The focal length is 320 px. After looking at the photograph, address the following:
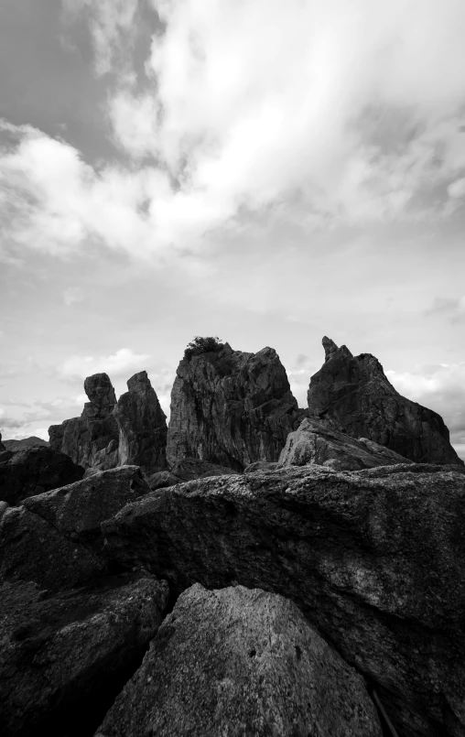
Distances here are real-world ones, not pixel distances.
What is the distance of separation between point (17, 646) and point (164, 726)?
119 inches

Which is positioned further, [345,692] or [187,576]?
[187,576]

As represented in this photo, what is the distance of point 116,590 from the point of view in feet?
25.4

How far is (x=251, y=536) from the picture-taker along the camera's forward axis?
7352 millimetres

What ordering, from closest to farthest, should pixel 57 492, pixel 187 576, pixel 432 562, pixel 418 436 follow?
pixel 432 562
pixel 187 576
pixel 57 492
pixel 418 436

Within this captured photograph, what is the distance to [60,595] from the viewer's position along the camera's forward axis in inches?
308

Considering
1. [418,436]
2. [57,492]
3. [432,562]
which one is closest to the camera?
[432,562]

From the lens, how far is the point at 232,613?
21.6 ft

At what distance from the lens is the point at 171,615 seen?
696cm

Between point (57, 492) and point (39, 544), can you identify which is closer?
point (39, 544)

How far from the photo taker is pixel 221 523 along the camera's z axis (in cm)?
770

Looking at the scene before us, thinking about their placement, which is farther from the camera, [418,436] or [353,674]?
[418,436]

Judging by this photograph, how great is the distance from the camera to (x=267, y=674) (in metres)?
5.24

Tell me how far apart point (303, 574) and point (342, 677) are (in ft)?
5.25

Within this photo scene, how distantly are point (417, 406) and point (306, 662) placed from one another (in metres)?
80.4

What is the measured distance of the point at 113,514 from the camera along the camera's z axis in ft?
34.8

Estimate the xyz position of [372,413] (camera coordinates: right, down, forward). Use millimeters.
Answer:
(32417, 10416, 75375)

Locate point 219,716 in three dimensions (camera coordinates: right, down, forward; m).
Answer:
(-0.20, 5.28, 4.93)

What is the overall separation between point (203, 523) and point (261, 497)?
5.79ft

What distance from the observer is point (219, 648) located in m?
5.96

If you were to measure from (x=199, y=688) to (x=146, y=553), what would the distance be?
375 centimetres

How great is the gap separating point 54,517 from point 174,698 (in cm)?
674

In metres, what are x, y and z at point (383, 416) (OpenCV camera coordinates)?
(34.48, 10.83, 73.88)
